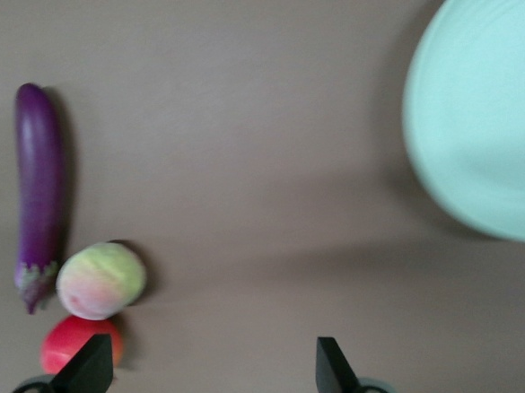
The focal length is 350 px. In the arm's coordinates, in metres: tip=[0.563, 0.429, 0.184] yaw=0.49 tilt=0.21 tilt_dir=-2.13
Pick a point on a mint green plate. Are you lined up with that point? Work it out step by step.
Mint green plate: at (464, 98)
Spot straight below the gripper: (262, 236)
Offset right in the image ≈ 0.164 m
Offset up in the image ≈ 0.125 m
Image right, in the arm's axes = (cos(yaw), sin(yaw)) = (cos(0.49), sin(0.49)) = (0.882, 0.471)
Image up, in the arm's axes = (-sin(yaw), cos(yaw)) = (-0.471, 0.882)
Move = offset right * image right + offset up * image up = 0.164 * (0.882, 0.471) + 0.125 * (-0.471, 0.882) = (0.086, 0.187) m
Goal = tip + move = (0.563, 0.429) + (0.086, 0.187) = (0.649, 0.616) m
Length of the move = sqrt(0.086^2 + 0.187^2) = 0.206 m
Lined up (within 0.02 m)? 0.206 >= 0.02, so no
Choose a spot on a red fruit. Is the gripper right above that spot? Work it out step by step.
Red fruit: at (71, 334)
Spot straight below the gripper: (262, 236)
Offset right in the image ≈ -0.192 m
Offset up in the image ≈ -0.099 m
Image right, in the arm's axes = (cos(yaw), sin(yaw)) = (cos(0.49), sin(0.49)) = (0.882, 0.471)
Image up, in the arm's axes = (-sin(yaw), cos(yaw)) = (-0.471, 0.882)
Move = offset right * image right + offset up * image up = -0.192 * (0.882, 0.471) + (-0.099) * (-0.471, 0.882) = (-0.123, -0.178) m
Goal = tip + move = (0.563, 0.429) + (-0.123, -0.178) = (0.440, 0.251) m
Length of the move = sqrt((-0.123)^2 + (-0.178)^2) = 0.216 m
Lined up (within 0.02 m)? 0.216 >= 0.02, so no
